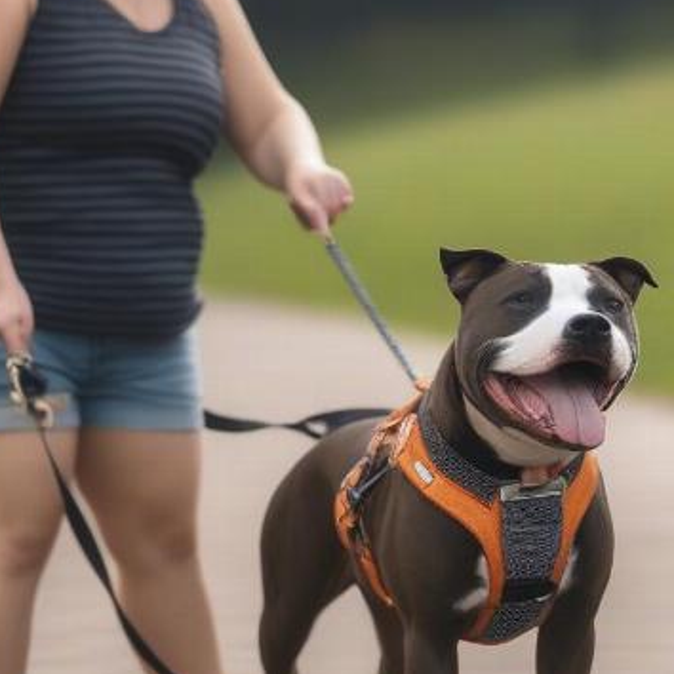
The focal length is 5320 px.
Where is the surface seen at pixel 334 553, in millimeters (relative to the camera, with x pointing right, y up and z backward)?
(-6, -453, -11136)

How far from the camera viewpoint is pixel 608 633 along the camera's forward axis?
1523 cm

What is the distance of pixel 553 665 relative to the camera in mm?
10160

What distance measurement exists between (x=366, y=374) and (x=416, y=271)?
1408cm

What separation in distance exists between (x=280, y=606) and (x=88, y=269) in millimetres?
917

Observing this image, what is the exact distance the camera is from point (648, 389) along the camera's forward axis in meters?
30.0

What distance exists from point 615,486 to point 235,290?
2244cm

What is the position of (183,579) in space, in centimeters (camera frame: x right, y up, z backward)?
(-34, -53, -1164)

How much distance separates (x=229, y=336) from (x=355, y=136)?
29.2 metres

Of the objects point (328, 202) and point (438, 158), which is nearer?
point (328, 202)

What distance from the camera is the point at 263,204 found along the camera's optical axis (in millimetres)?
57009

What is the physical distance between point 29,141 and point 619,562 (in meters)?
6.96

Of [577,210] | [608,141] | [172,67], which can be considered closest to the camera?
[172,67]

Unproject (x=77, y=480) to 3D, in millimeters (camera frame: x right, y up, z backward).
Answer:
(-561, -310, -11480)

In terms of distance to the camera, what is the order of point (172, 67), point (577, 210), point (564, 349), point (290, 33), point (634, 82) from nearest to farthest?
point (564, 349) < point (172, 67) < point (577, 210) < point (634, 82) < point (290, 33)

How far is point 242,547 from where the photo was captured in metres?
18.8

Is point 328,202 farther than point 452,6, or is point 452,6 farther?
point 452,6

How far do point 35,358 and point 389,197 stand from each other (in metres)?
40.8

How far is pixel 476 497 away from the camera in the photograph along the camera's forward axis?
380 inches

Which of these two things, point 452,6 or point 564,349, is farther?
point 452,6

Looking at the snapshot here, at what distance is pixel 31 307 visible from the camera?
1075 centimetres

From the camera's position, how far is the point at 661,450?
23746 millimetres

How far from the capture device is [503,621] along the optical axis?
32.5 ft
